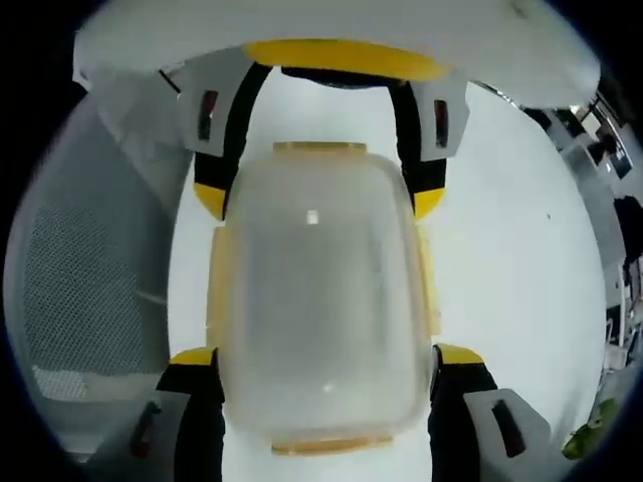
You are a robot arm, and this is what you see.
Input: Is the surface at x=182, y=298 nearer the camera than the surface at x=185, y=215 is?
Output: Yes
Input: Is the surface at x=232, y=97 nearer the camera than the surface at x=455, y=234 is?
Output: Yes
Input: How far from the surface at x=455, y=234 is the surface at x=185, y=215 (mm)?
Output: Roughly 288 mm.
Input: How much distance lies between the surface at x=470, y=297 and the surface at x=187, y=254, point to point (mm)?
Output: It comes to 286 mm.
Input: Compute the depth of the surface at x=485, y=256 in camera coordinates. (in mm)
Output: Depth: 194 mm.
Input: How much distance lies between the surface at x=232, y=97 and the surface at x=182, y=298, point to point (mm)?
Output: ~172 mm
Input: i need the depth for the surface at x=187, y=254
(in mm)
Output: Close to 175 mm.
